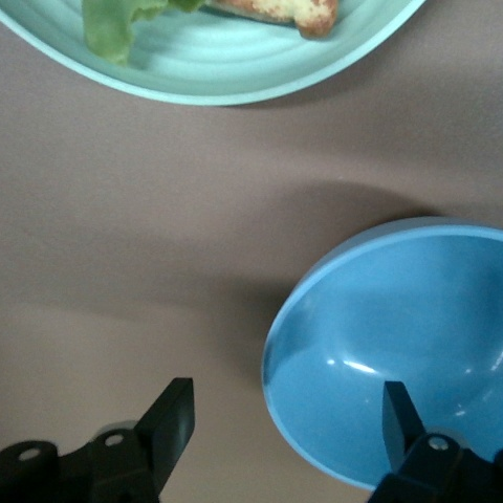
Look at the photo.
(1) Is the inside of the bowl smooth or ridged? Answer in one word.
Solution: Smooth
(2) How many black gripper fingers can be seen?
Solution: There are two black gripper fingers.
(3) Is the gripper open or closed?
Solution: It is open.
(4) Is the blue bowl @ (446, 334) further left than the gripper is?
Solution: no
